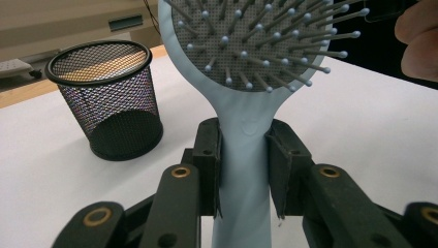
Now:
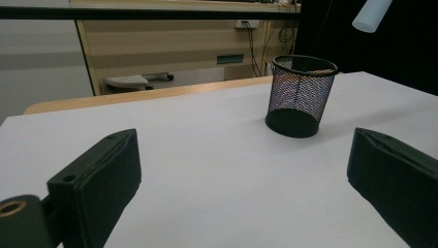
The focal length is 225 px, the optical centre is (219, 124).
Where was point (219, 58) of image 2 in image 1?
[112, 24]
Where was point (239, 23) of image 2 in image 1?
out of view
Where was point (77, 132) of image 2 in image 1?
out of view
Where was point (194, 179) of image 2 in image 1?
out of view
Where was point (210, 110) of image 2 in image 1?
[10, 138]
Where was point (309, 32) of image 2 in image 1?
out of view
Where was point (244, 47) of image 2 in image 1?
[138, 5]
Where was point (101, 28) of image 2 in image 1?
out of view
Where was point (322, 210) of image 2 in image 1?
out of view
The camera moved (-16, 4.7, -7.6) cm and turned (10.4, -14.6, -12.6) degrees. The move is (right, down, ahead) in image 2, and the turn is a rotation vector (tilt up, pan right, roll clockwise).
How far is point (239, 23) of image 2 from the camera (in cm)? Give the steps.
In image 1: out of view, so can't triangulate
Depth ≈ 148.5 cm
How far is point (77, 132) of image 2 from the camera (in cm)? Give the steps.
In image 1: out of view, so can't triangulate
Depth ≈ 30.8 cm
